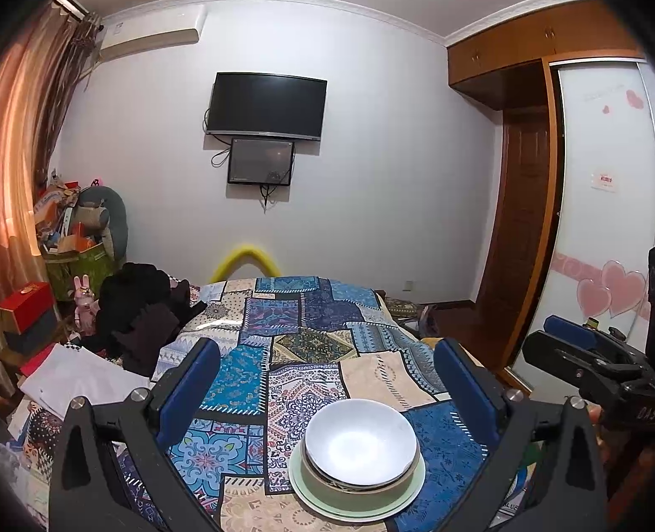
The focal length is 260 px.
[request] Quick sanity check: the spot at pixel (306, 101) more than 6.7 feet out from the camera? Return a boolean.
[reply] false
[request] From the camera's point of view, is the white glossy round bowl at (360, 443) more than 1.5 feet away? Return a boolean.
[reply] false
[request] Let me know the depth of the spot at pixel (512, 104).
[reply] 4.9 feet
[request] If I'm looking through this camera, how far away is the spot at pixel (547, 283)?
[reply] 3.4 feet
[request] depth from camera for the spot at pixel (323, 267)
[reply] 6.0 feet
[request] Say which is more distant from the camera: the spot at pixel (445, 437) or the spot at pixel (505, 356).
[reply] the spot at pixel (505, 356)
[request] How much distance lies between the white glossy round bowl at (360, 443) and the spot at pixel (547, 283), point to point?
[reply] 4.6 feet
[request] Is the spot at pixel (213, 184) more than 10 feet from where the picture was taken? Return a boolean.
[reply] false
